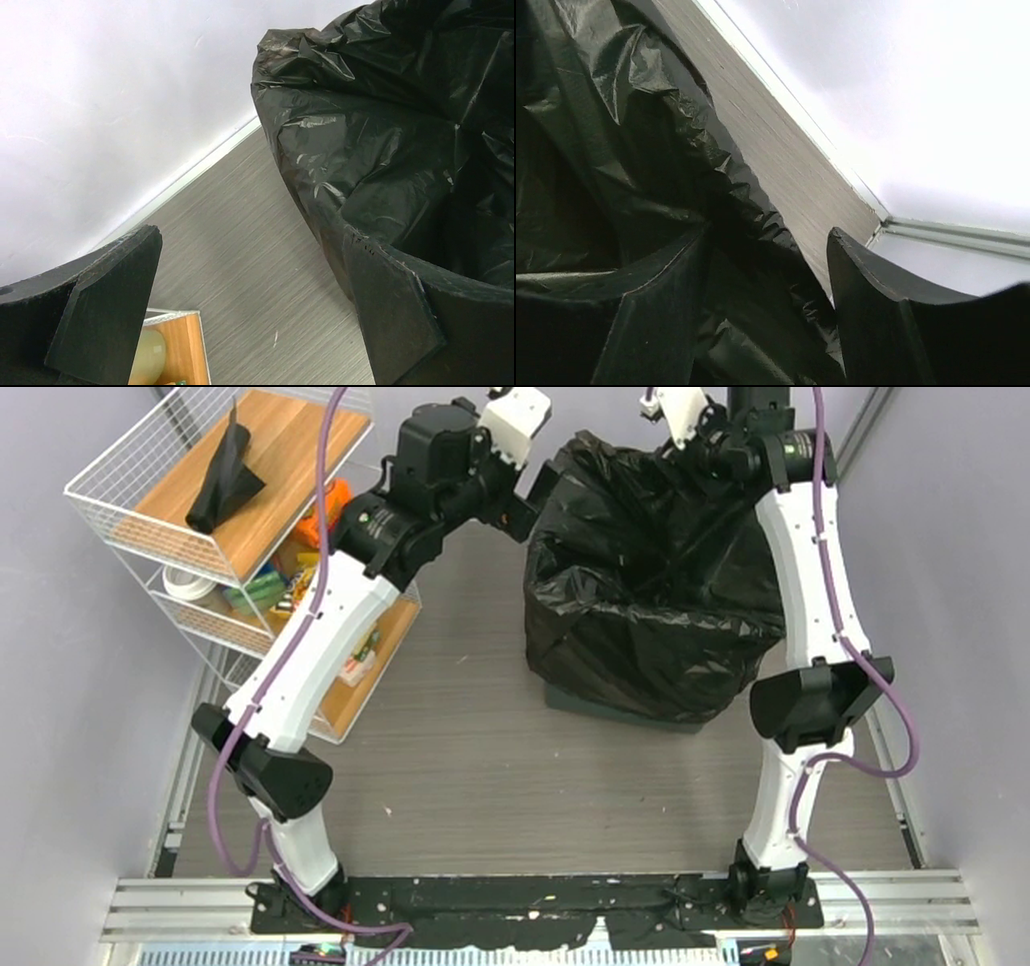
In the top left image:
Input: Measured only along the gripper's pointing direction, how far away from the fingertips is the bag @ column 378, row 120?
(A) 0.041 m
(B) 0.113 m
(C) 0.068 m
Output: B
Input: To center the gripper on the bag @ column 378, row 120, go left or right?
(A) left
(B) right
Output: B
